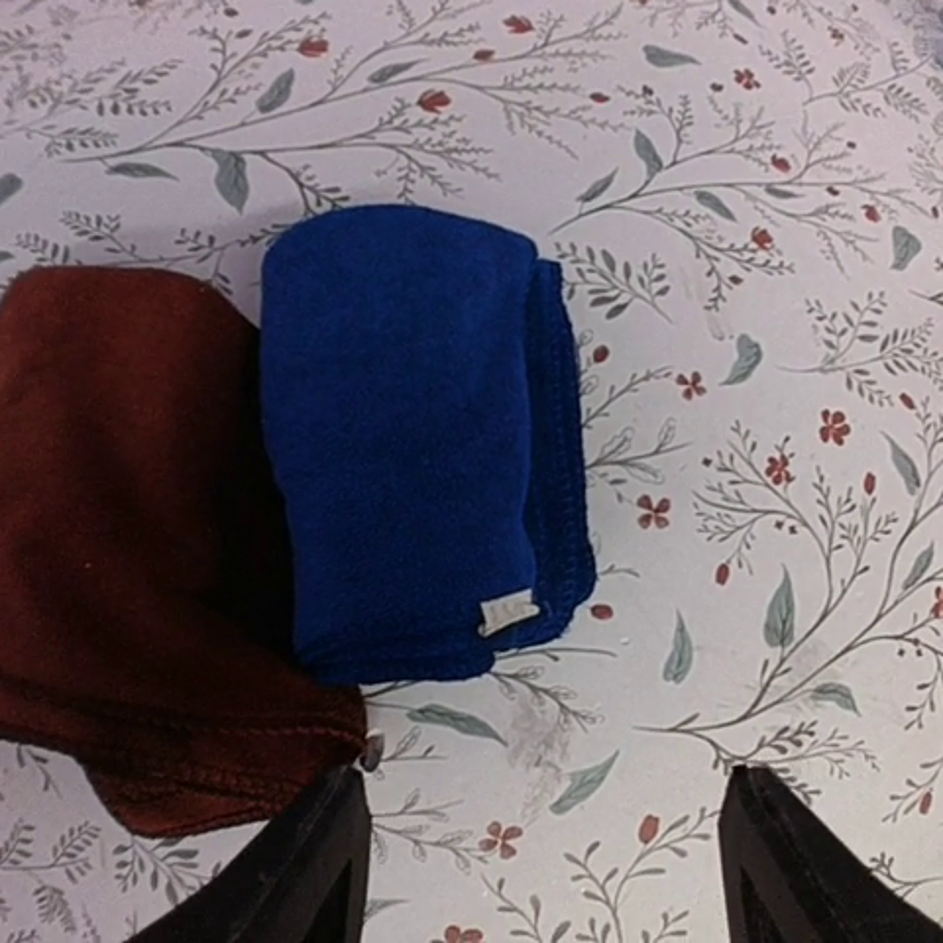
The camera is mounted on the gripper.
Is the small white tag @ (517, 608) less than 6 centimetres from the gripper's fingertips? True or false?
False
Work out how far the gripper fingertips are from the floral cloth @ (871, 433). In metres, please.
That's about 0.240 metres.
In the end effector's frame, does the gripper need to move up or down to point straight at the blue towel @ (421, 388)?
You'd move up.
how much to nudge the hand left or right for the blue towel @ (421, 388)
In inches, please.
1.4 inches left, roughly.
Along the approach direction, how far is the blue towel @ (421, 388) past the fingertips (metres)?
Around 0.113 metres to go.
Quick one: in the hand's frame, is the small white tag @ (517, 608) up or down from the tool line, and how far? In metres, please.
Go 0.028 metres down.
